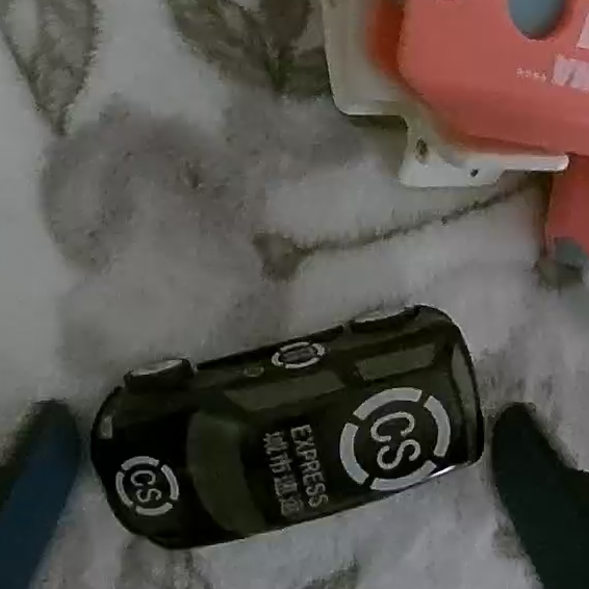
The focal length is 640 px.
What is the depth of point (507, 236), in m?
0.131
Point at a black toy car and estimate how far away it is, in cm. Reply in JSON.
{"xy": [287, 431], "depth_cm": 10.0}
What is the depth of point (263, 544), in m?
0.122
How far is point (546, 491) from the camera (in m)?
0.087
